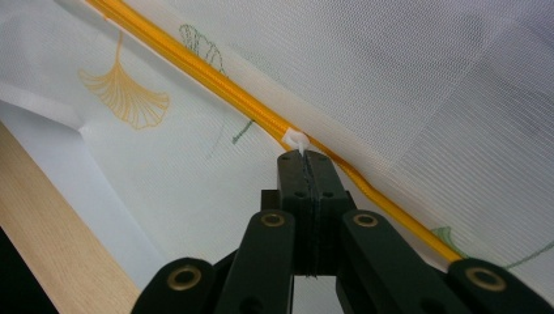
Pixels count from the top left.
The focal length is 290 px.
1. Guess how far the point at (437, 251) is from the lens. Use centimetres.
The estimated depth of the point at (437, 251) from the camera is 10.7 cm.
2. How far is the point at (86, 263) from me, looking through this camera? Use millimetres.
The point at (86, 263) has a depth from the camera of 165 mm.
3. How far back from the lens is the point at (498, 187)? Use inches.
Relative to the camera, the point at (498, 187) sits at a depth of 4.7 in.
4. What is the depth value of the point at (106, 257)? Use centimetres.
In camera coordinates, the point at (106, 257) has a depth of 16.2 cm.
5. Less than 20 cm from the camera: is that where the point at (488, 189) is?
Yep
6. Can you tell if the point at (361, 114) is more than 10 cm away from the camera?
Yep
